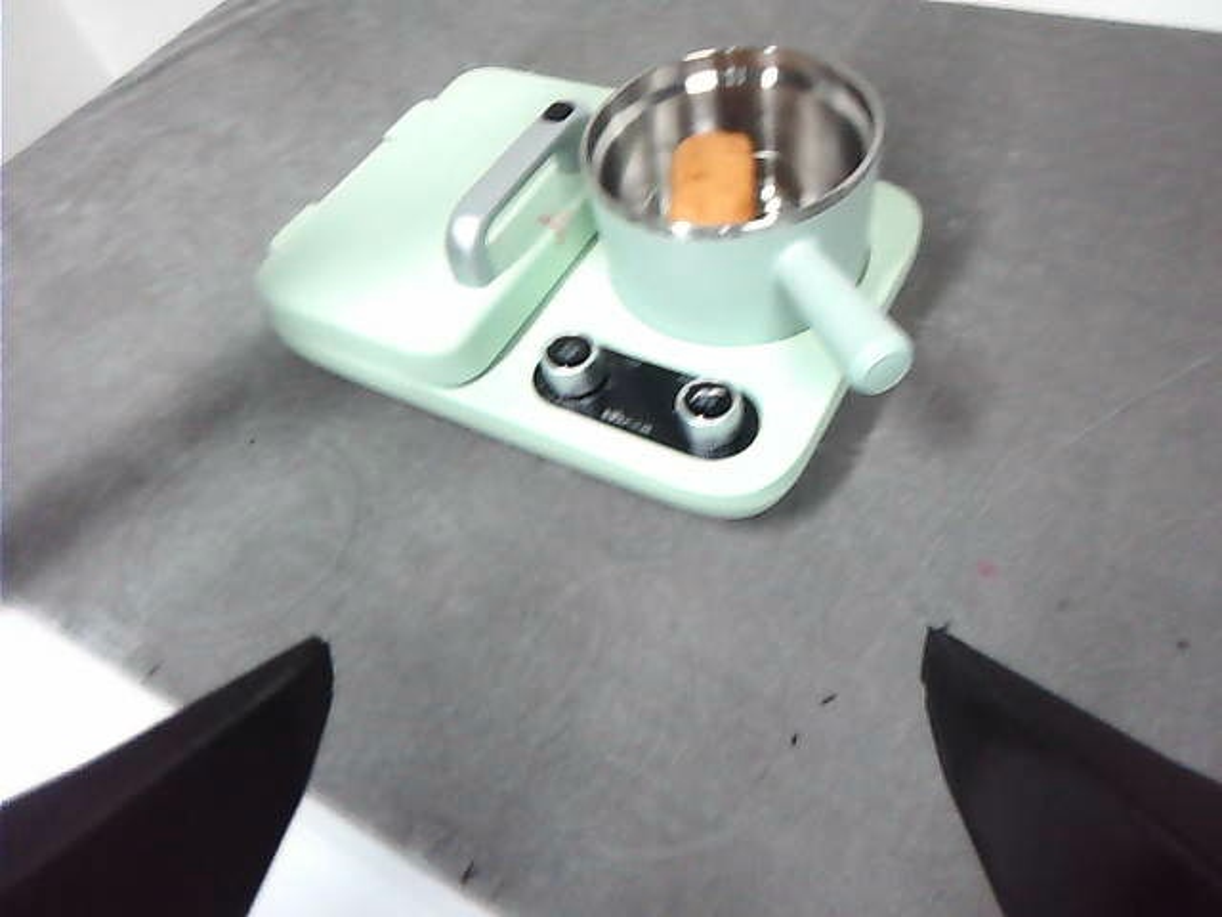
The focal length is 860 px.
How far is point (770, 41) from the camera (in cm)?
74.5
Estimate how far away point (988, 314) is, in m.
0.535
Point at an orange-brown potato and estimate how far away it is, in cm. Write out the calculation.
Location: (711, 176)
Opposite edges: (671, 179), (757, 179)
Size in the image = 757 - 671 = 86 px
Actual size ≈ 4.4 cm
Distance = focal length · actual size / size in the image = 860 · 4.4 / 86 = 44.0 cm
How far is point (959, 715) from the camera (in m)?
0.109
